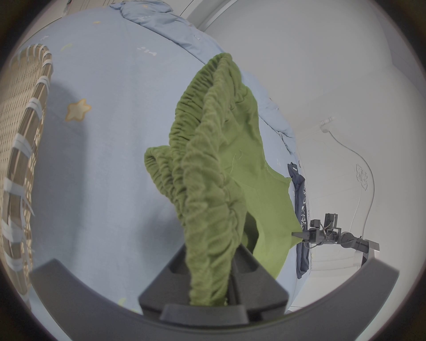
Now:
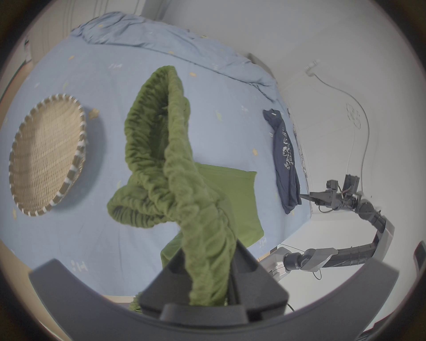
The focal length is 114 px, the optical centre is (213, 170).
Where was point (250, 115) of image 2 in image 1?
[281, 171]
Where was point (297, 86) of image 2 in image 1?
[310, 140]
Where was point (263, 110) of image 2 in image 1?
[288, 164]
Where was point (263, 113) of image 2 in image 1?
[288, 168]
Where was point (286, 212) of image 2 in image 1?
[298, 277]
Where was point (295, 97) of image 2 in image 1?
[307, 151]
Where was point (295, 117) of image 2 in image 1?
[305, 171]
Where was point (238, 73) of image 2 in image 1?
[272, 119]
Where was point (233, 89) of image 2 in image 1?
[268, 137]
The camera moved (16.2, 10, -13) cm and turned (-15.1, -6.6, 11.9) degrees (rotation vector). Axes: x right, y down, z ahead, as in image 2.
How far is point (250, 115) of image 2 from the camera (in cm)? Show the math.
Same point in image 1: (281, 171)
Lens distortion: too large to triangulate
Estimated depth ≈ 55.8 cm
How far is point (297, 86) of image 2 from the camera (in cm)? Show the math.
Same point in image 1: (310, 140)
Lens distortion: too large to triangulate
Estimated depth ≈ 84.5 cm
